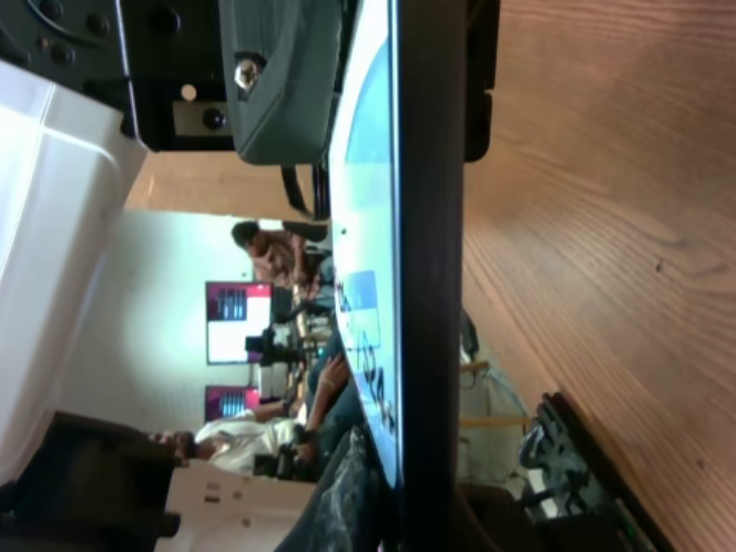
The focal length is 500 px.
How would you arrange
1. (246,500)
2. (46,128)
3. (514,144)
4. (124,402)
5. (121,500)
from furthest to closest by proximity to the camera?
(124,402) > (514,144) > (246,500) > (121,500) > (46,128)

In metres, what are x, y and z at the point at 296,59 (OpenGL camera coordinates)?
(-0.012, 0.038, -0.087)

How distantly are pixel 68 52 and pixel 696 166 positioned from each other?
14.88 inches

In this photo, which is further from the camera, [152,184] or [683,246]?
[152,184]

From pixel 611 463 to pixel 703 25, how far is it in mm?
354

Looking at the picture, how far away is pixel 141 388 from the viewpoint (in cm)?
380.3

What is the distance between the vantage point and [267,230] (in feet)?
12.92

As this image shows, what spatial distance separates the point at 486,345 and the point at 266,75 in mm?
596

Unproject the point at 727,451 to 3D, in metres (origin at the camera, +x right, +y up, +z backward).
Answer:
(0.239, -0.117, -0.311)

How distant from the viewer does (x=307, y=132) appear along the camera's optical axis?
105mm

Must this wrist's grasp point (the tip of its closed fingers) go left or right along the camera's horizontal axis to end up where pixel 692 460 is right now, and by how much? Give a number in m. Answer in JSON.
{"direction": "right", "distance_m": 0.225}

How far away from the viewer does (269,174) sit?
745 mm

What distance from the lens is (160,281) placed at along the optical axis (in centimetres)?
392.6

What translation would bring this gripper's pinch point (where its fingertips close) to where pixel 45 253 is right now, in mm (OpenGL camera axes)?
(-136, 43, -114)

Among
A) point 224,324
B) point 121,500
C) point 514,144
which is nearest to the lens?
point 121,500

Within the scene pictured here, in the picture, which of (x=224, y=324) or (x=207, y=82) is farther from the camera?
(x=224, y=324)

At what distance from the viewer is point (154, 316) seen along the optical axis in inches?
153.25

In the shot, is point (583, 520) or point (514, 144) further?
point (514, 144)

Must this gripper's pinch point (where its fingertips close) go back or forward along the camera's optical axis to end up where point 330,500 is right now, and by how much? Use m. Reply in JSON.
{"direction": "back", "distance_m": 0.030}

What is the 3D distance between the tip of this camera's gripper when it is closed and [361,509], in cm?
3.2

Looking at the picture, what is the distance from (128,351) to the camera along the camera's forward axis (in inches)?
151.79

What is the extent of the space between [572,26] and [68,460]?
55.1 cm

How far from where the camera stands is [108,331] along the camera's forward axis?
387.6cm

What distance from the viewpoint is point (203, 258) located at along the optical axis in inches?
154.99

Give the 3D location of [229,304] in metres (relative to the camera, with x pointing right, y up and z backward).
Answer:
(-0.789, -0.162, -2.914)

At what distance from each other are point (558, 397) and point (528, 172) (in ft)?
0.84

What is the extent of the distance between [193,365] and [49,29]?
3924 millimetres
